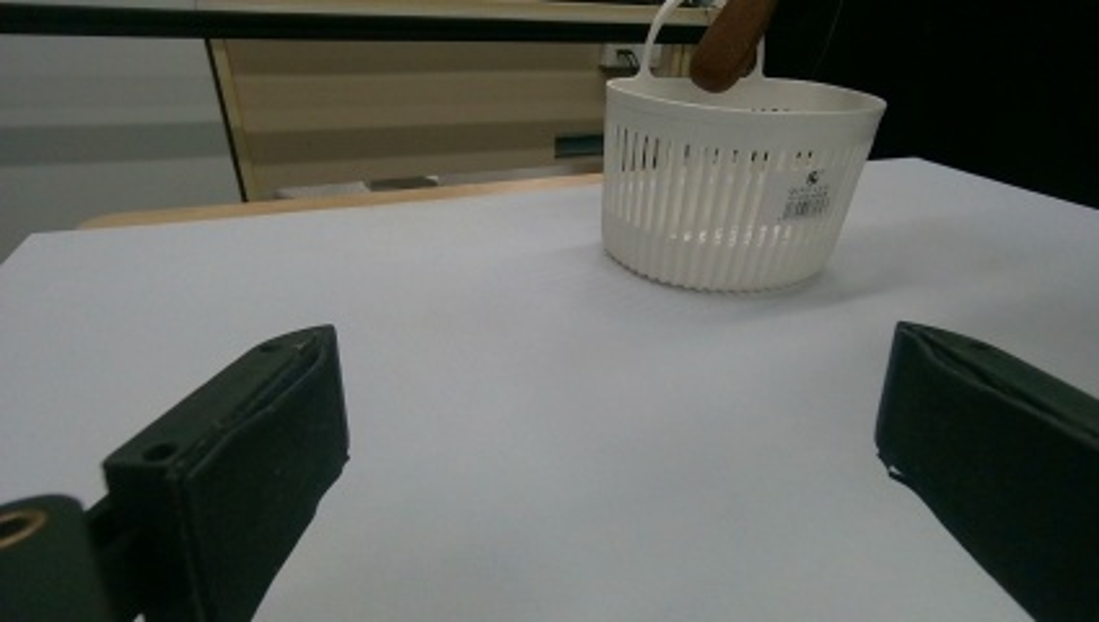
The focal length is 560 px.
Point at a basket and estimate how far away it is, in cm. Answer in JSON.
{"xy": [734, 161], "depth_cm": 27.9}
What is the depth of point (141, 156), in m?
1.16
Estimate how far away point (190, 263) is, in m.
0.33
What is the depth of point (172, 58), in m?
1.12
